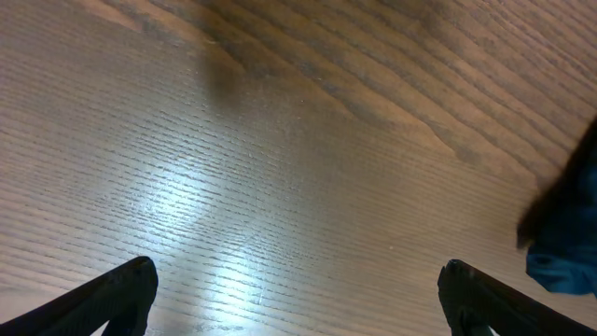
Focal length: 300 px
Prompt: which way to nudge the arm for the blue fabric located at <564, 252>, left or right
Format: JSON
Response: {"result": "right"}

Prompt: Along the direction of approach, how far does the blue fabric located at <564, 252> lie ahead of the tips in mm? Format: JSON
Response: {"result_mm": 119}

